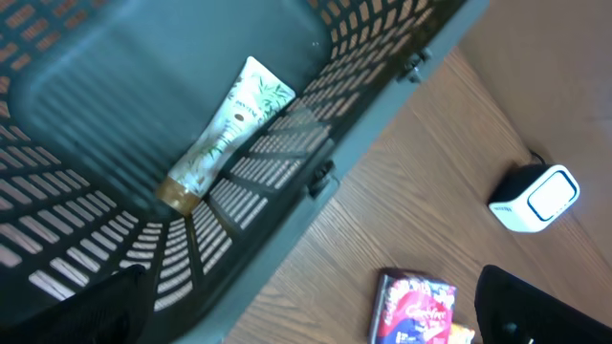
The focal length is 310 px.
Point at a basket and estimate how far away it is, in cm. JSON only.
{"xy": [116, 85], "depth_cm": 36.8}
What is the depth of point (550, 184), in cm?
54.6
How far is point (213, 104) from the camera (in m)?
0.406
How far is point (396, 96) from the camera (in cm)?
20.9
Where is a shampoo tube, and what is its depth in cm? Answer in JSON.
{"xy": [260, 95], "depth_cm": 39.3}
